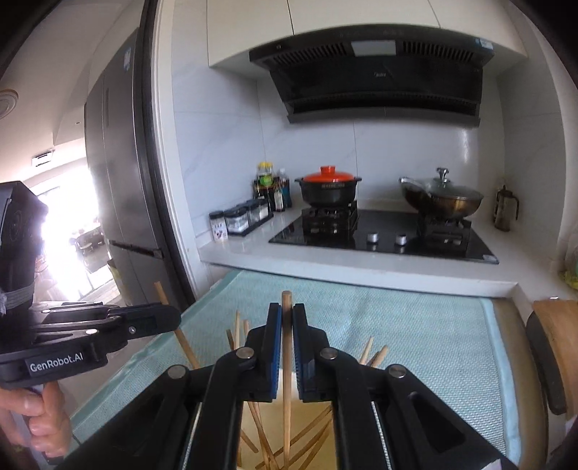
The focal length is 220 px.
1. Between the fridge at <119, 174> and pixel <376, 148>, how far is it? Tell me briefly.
Approximately 117.7 cm.
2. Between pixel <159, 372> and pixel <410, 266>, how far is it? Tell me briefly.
Approximately 62.6 cm.
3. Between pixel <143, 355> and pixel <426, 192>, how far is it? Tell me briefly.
Approximately 82.3 cm.
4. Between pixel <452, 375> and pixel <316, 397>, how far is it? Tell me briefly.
Approximately 38.0 cm.
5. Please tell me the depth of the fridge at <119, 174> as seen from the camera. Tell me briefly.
Close to 76.0 cm.
